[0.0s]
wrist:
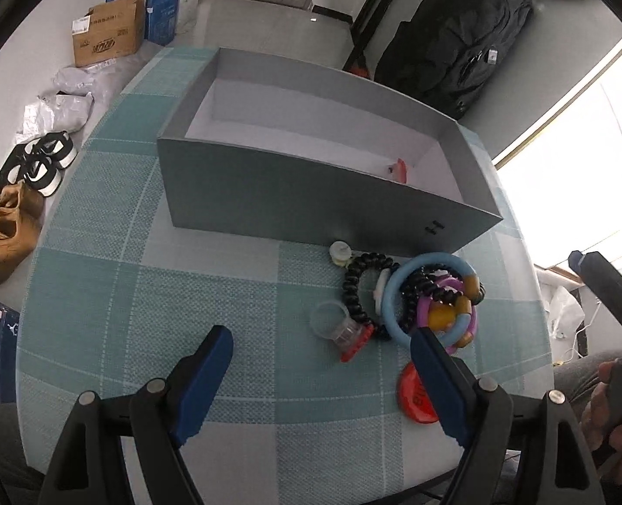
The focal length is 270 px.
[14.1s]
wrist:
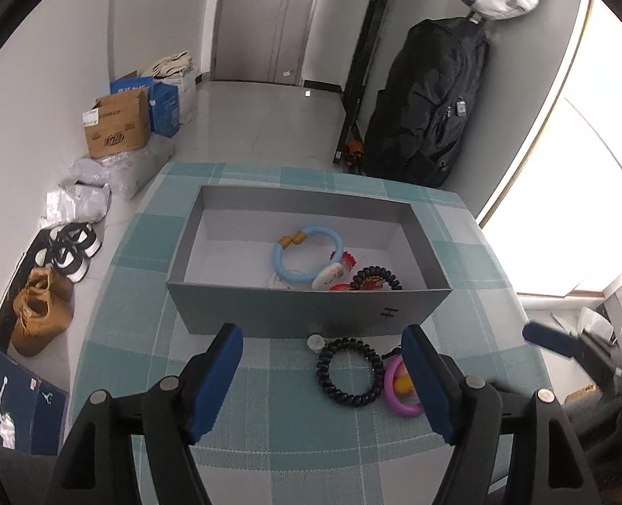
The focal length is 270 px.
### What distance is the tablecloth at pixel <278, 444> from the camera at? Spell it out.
fourteen centimetres

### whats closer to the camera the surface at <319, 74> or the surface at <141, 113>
the surface at <141, 113>

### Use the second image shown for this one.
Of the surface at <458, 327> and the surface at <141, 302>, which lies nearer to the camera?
the surface at <141, 302>

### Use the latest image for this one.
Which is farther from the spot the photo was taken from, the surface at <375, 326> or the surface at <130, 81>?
the surface at <130, 81>

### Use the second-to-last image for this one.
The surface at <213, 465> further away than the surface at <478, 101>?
no

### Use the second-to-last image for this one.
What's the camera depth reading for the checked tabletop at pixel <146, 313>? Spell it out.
eleven centimetres

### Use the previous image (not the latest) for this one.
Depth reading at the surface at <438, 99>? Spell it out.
forty-two centimetres

